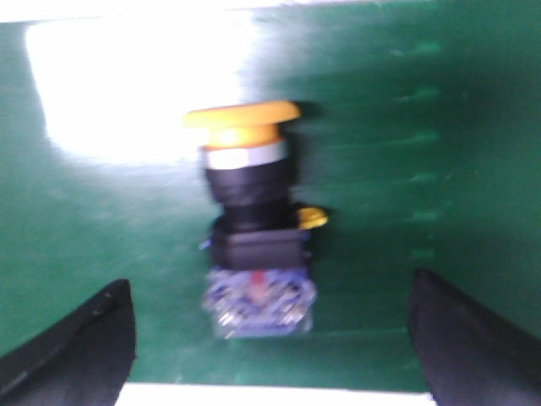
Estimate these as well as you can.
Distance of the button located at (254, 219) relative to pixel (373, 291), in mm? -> 67 mm.
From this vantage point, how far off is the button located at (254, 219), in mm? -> 164 mm.
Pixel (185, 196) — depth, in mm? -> 182 mm.
